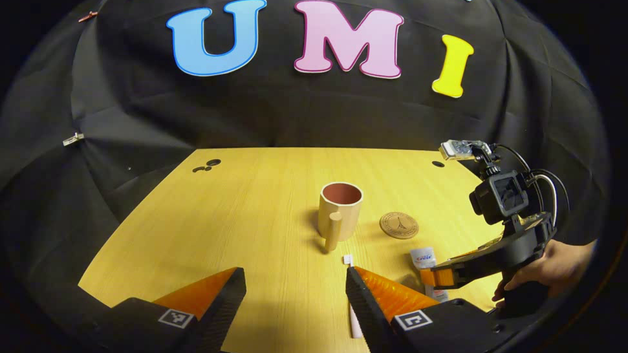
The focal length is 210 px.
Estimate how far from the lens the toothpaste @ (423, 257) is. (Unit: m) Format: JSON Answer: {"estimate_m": 0.341}
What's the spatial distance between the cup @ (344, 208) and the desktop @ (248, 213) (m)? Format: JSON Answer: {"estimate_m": 0.226}
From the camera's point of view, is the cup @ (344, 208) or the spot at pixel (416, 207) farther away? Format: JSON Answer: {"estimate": "spot at pixel (416, 207)"}
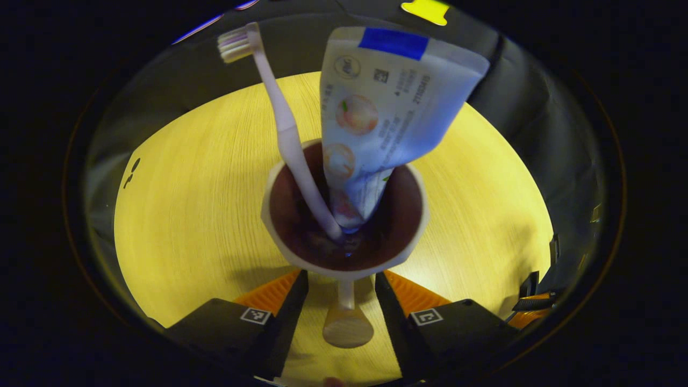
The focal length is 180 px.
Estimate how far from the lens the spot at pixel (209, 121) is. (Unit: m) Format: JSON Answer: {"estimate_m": 0.256}
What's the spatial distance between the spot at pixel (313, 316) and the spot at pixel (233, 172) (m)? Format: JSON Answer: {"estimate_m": 0.231}
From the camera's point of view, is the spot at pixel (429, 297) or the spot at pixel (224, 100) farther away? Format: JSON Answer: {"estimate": "spot at pixel (224, 100)"}
